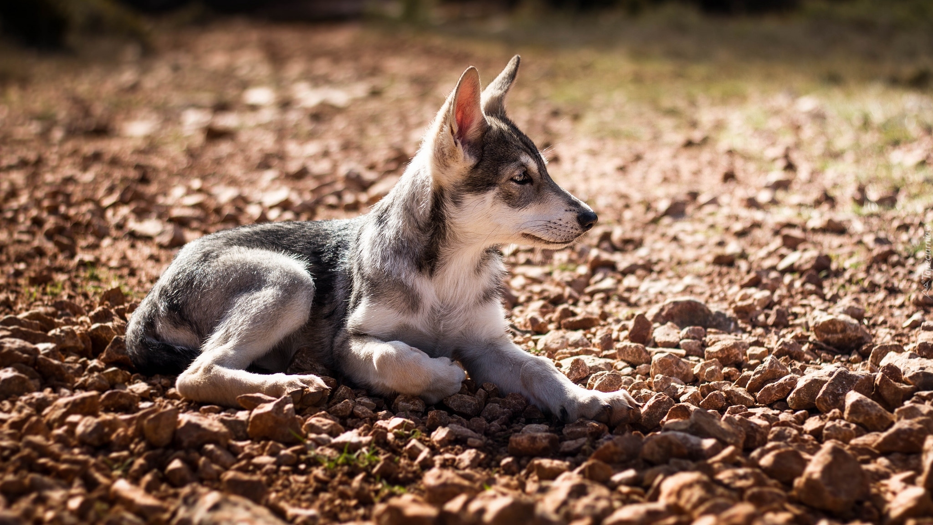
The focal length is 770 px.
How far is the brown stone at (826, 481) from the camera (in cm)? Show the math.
Opposite edges: (849, 452), (806, 504)
Physical span: about 27.0 cm
Apparent span = sqrt((849 - 806)^2 + (504 - 452)^2) = 67 px
Depth = focal length * physical span / apparent span = 770 * 27.0 / 67 = 310.3 cm
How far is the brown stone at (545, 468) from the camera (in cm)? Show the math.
Opposite edges: (526, 467), (570, 470)
Physical span: about 19.6 cm
Apparent span = sqrt((570 - 526)^2 + (470 - 467)^2) = 44 px
Depth = focal length * physical span / apparent span = 770 * 19.6 / 44 = 343.0 cm
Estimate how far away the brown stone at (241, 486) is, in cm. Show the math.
Opposite edges: (221, 475), (266, 493)
Physical span: about 19.7 cm
Apparent span = sqrt((266 - 221)^2 + (493 - 475)^2) = 48 px
Depth = focal length * physical span / apparent span = 770 * 19.7 / 48 = 316.0 cm
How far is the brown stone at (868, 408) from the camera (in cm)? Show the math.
Opposite edges: (845, 398), (893, 422)
Physical span: about 25.9 cm
Apparent span = sqrt((893 - 845)^2 + (422 - 398)^2) = 54 px
Depth = focal length * physical span / apparent span = 770 * 25.9 / 54 = 369.3 cm
